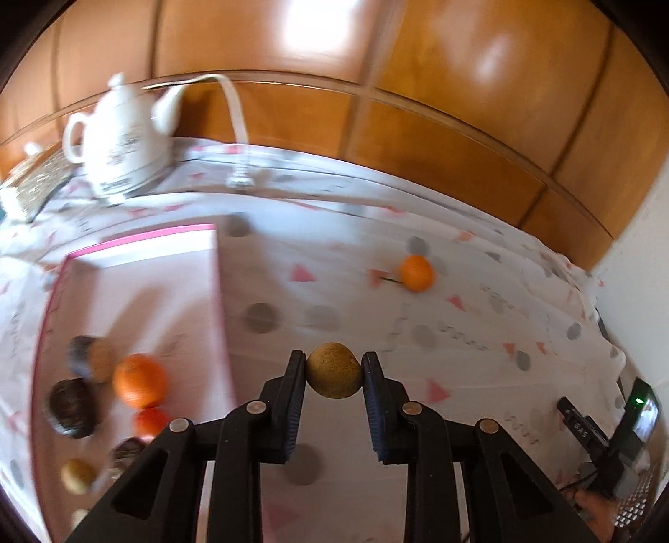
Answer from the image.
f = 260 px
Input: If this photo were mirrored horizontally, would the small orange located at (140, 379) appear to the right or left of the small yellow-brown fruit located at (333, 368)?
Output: Right
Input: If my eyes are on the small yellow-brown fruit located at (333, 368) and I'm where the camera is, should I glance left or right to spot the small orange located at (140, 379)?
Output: Left
